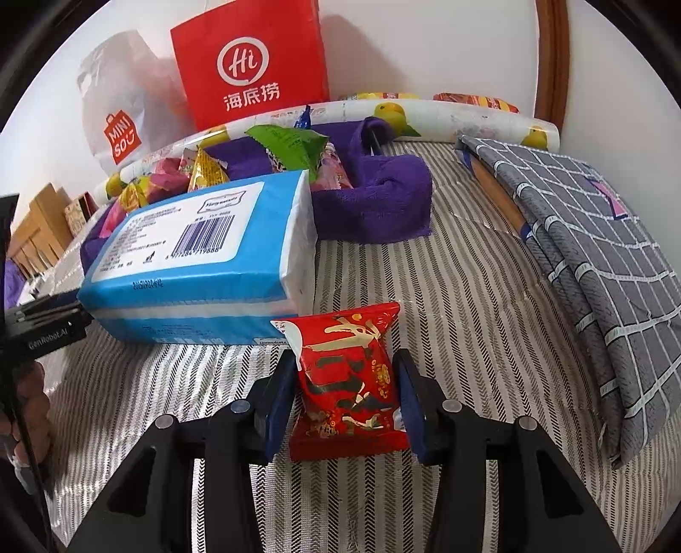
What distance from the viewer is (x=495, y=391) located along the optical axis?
107 millimetres

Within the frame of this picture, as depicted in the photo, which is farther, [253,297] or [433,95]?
[433,95]

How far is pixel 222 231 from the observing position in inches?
4.31

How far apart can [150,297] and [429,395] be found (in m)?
0.131

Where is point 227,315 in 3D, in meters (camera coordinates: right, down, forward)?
(-0.054, 0.012, 0.112)

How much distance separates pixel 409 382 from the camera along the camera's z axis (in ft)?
0.299

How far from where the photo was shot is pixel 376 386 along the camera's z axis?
9.7cm

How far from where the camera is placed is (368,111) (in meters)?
0.286

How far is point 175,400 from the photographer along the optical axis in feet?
0.373

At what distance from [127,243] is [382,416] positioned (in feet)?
0.559

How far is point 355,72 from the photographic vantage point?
37.0 centimetres

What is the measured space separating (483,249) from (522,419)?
13.8cm

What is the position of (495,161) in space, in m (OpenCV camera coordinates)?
(0.136, -0.118, 0.191)

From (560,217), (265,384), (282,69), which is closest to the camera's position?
(265,384)

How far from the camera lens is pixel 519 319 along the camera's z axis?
0.133 m

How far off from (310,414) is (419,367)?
0.058m

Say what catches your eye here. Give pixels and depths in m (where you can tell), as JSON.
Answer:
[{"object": "folded grey checked cloth", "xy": [596, 255]}, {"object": "red snack packet", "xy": [349, 379], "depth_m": 0.097}]

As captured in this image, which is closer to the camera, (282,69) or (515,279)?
(515,279)
